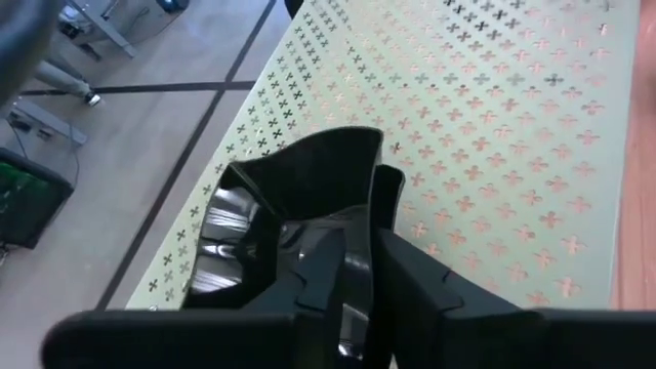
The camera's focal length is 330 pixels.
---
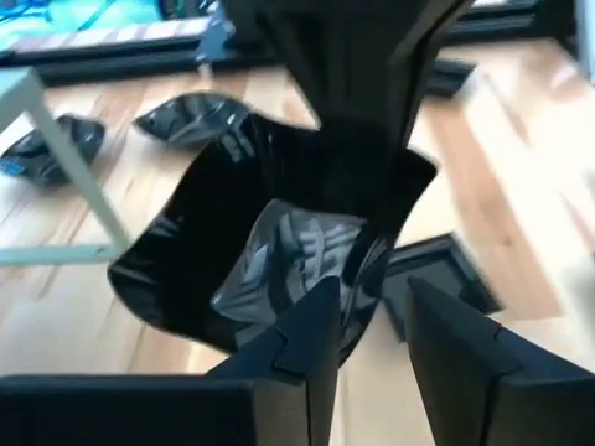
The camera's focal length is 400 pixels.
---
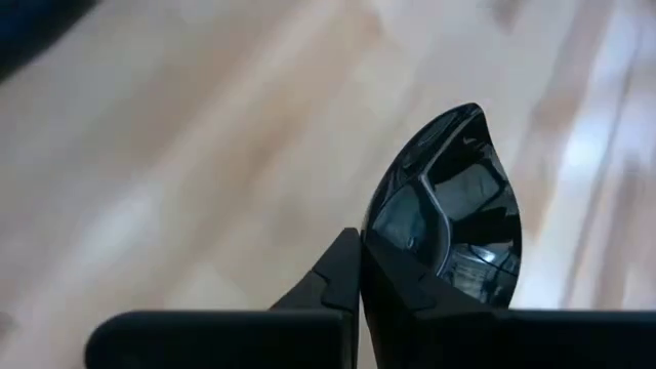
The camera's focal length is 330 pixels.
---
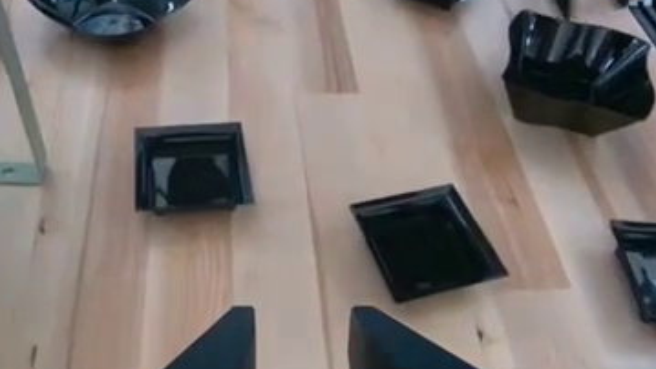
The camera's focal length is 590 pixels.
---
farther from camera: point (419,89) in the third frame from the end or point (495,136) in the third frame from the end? Point (495,136) in the third frame from the end
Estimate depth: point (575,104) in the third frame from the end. 35.7 centimetres
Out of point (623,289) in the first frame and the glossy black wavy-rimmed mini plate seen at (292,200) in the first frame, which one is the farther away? Point (623,289) in the first frame
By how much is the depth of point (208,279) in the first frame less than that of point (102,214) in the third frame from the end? 13.3 centimetres
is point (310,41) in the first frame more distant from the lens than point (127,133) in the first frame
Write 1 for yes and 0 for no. 0
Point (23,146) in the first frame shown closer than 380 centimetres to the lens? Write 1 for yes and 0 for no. 1
